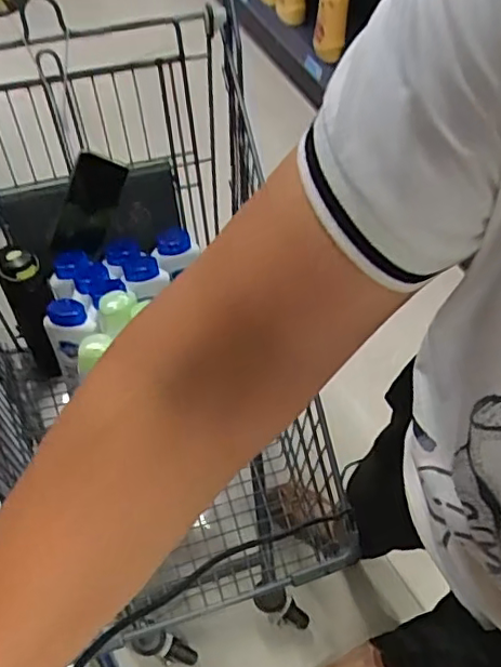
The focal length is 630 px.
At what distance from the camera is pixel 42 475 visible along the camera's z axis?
26.2 cm

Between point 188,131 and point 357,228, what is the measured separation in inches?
29.98

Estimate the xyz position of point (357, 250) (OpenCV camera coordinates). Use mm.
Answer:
(40, -30, 236)

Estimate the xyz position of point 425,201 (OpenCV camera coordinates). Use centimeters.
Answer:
(6.2, -4.6, 22.7)

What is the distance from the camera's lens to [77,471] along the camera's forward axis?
0.860 ft

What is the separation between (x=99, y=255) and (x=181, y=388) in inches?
27.58

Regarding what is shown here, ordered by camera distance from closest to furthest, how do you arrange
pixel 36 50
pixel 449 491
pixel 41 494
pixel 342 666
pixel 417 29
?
pixel 417 29 → pixel 41 494 → pixel 449 491 → pixel 36 50 → pixel 342 666

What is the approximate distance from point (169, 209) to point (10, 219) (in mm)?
248

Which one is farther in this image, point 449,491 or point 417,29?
point 449,491

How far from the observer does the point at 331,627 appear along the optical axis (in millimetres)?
1183

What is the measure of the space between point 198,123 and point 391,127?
754mm

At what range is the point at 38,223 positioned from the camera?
100.0 cm

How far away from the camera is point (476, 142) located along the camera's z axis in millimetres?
215

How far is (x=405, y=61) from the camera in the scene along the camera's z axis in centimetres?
21.9

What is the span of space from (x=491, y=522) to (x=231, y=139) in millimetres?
743

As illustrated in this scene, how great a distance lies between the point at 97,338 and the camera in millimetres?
843

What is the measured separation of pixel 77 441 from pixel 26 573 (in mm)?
59

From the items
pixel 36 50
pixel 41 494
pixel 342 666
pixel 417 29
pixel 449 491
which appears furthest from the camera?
pixel 342 666

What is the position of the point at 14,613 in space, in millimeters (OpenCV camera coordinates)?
(-99, 117, 253)

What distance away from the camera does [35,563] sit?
0.257 meters

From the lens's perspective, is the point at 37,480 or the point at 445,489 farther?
the point at 445,489

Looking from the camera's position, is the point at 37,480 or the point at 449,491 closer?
the point at 37,480

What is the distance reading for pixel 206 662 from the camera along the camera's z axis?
3.677ft
